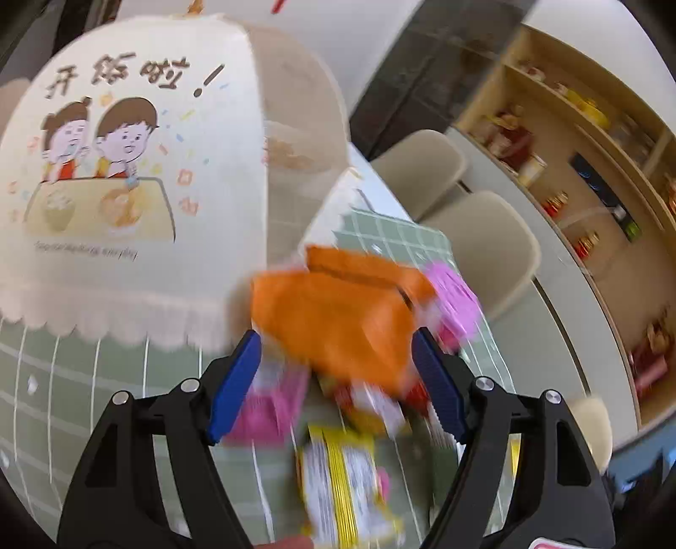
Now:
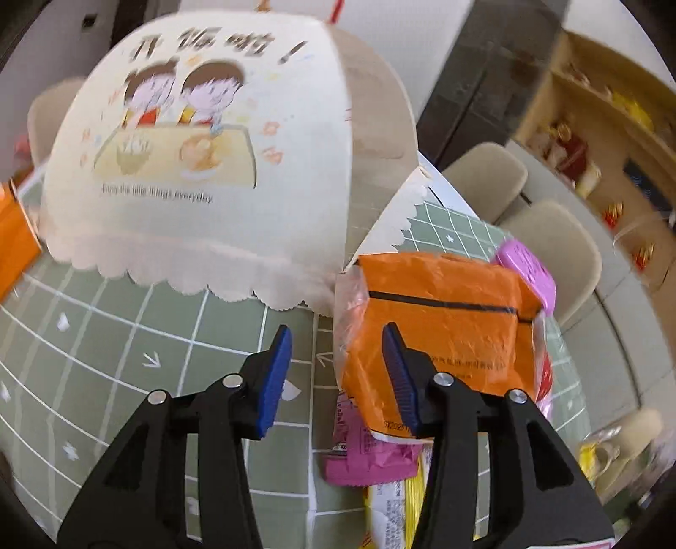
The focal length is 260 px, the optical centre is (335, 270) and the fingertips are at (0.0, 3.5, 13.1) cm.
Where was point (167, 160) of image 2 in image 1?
[90, 217]
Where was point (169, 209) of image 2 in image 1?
[100, 265]
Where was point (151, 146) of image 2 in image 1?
[74, 203]
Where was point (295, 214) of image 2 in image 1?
[215, 262]
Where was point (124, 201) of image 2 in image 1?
[59, 258]
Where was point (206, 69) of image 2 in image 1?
[118, 111]
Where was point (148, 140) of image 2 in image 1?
[70, 196]
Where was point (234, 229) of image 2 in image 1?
[161, 280]
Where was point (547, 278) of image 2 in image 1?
[469, 300]
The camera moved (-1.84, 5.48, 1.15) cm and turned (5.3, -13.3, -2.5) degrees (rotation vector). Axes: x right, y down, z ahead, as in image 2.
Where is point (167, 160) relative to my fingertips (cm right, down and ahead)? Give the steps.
In image 1: (90, 217)
Lens distortion: too large to triangulate
Estimated depth ≈ 16.8 cm
Right of the camera ≈ -13.9 cm
Down from the camera ≈ -9.1 cm
From the fingertips = (right, down, depth) - fingertips = (-13.9, -9.1, 16.8) - (0.0, 3.5, 13.1) = (-13.9, -12.6, 3.7) cm
If I closed now, would that point be between the fingertips? no
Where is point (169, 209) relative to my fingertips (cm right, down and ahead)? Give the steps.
In image 1: (100, 265)
Lens distortion: too large to triangulate
Estimated depth ≈ 17.9 cm
Right of the camera ≈ -13.7 cm
Down from the camera ≈ -5.0 cm
From the fingertips = (right, down, depth) - fingertips = (-13.7, -5.0, 17.9) - (0.0, 3.5, 13.1) = (-13.7, -8.5, 4.8) cm
If I closed now, would that point be between the fingertips? no
